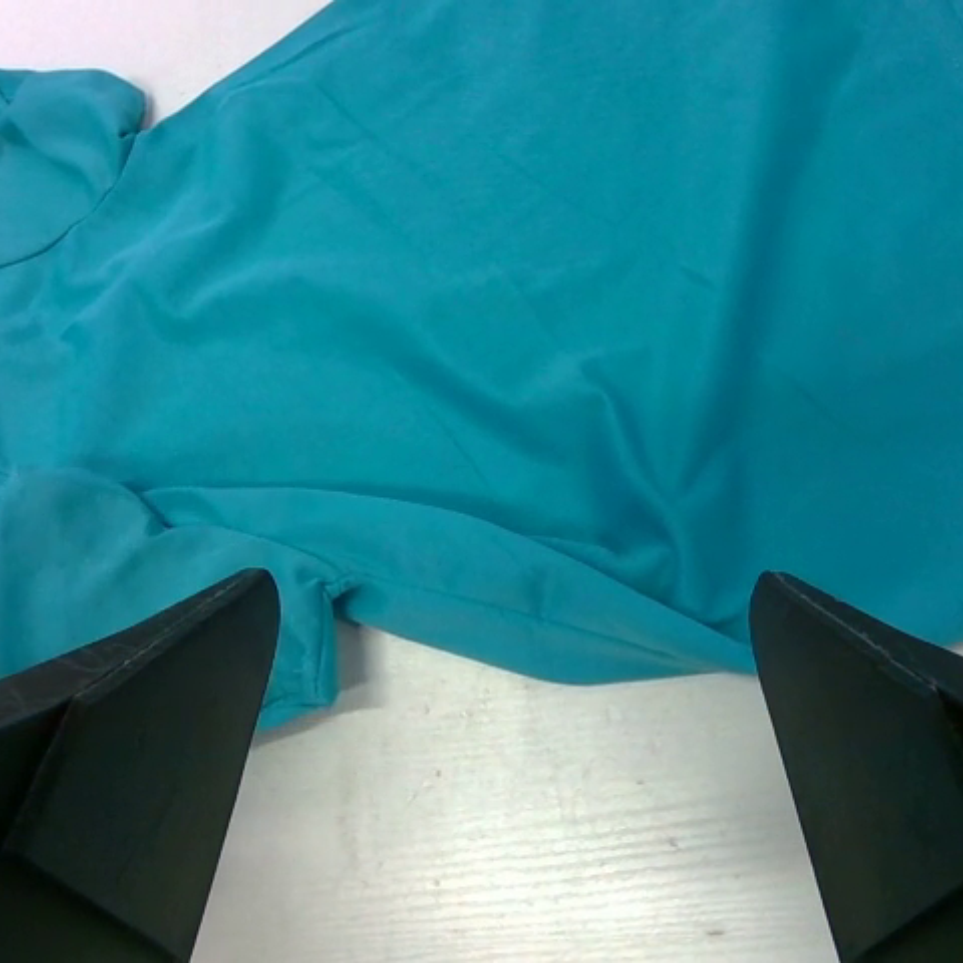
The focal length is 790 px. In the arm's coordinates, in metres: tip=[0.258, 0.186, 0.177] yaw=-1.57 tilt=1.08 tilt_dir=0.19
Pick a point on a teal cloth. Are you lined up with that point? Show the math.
Teal cloth: at (514, 326)
Going straight down, the gripper lands at: (636, 600)
Error right in the picture ≈ -0.054 m
Error up in the picture ≈ 0.120 m
Picture right, in the arm's axes = (cos(yaw), sin(yaw)) = (cos(-1.57), sin(-1.57)) = (0.001, -1.000)
Picture up, in the arm's axes = (-sin(yaw), cos(yaw)) = (1.000, 0.001)
Move = error right × picture right + error up × picture up = -0.054 × (0.001, -1.000) + 0.120 × (1.000, 0.001) = (0.120, 0.054) m
New position = tip + move = (0.258, 0.186) + (0.120, 0.054) = (0.378, 0.240) m
Distance to move = √(0.120² + 0.054²) = 0.132 m
Lined up (within 0.02 m)? 0.132 ≥ 0.02, so no
